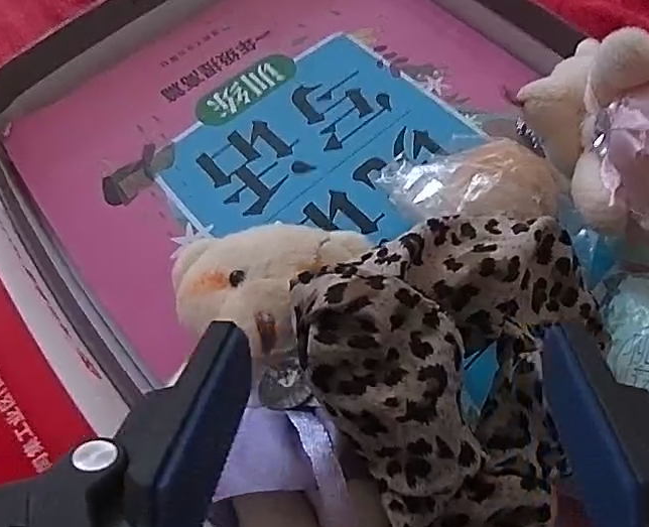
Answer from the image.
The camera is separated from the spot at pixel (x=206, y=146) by 26 cm.
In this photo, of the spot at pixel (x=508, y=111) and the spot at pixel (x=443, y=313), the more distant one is the spot at pixel (x=508, y=111).
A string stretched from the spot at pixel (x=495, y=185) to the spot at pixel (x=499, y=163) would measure 1 cm.
